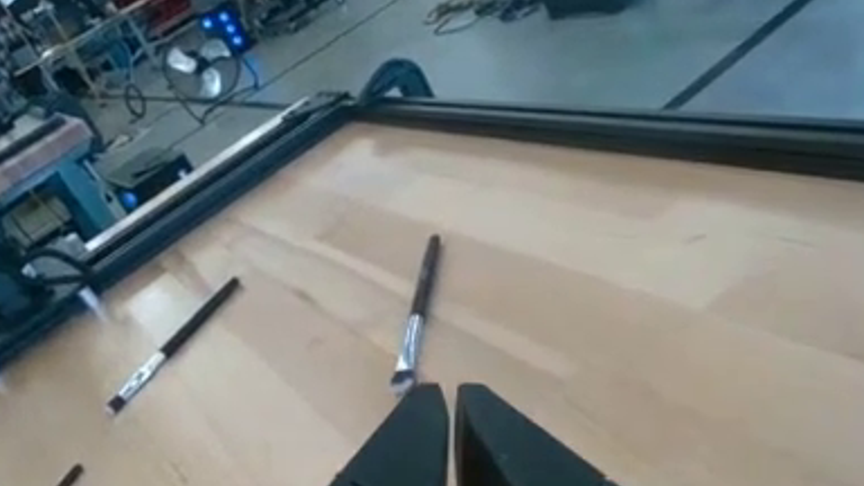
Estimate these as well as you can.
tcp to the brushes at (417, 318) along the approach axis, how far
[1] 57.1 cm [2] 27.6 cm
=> 2
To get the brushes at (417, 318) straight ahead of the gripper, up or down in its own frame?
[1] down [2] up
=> 1
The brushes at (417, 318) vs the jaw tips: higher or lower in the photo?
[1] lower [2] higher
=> 2
